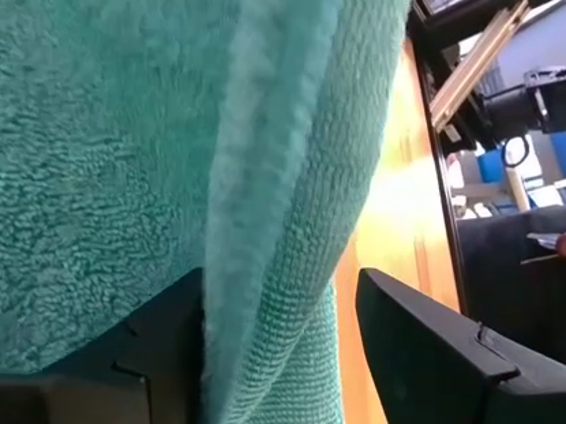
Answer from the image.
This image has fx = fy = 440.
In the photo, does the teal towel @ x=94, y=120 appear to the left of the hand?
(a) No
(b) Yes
b

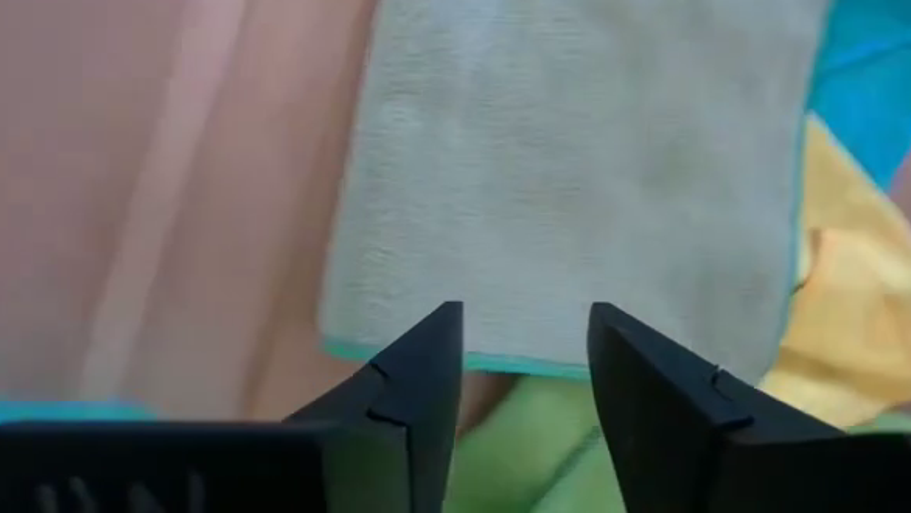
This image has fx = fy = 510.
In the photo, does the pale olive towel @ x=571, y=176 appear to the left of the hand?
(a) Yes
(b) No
b

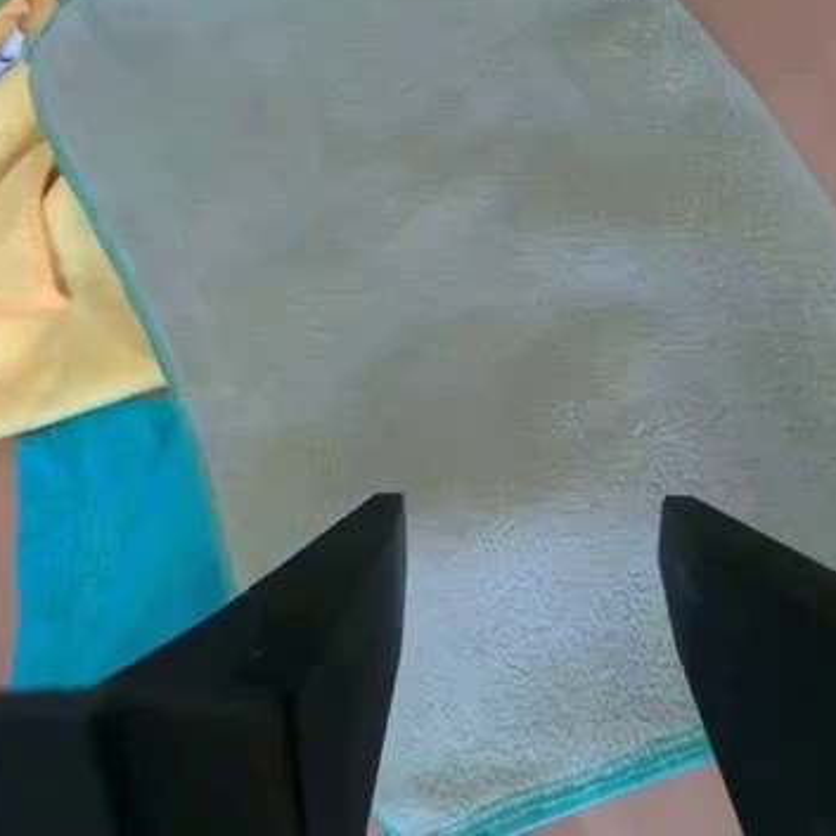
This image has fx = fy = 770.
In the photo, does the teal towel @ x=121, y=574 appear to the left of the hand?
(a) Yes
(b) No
a

